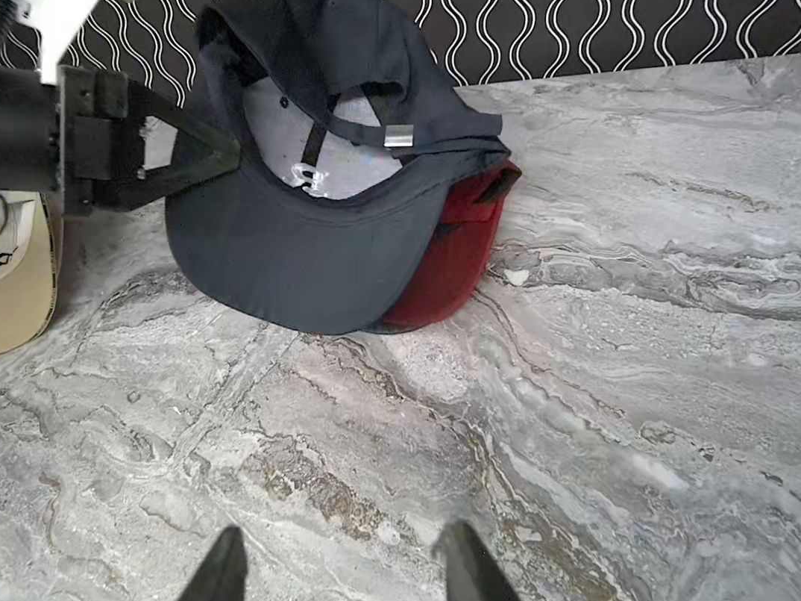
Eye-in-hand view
With x counting up from the image's left edge, would assigning the navy cap @ (299, 248)'s x to the red cap @ (453, 248) by mistake give an x that is too small or too large?
Answer: too small
Would a small leftward step of the gripper, as seen by the wrist camera, shrink its side-to-side gap to the red cap @ (453, 248)?
Answer: no
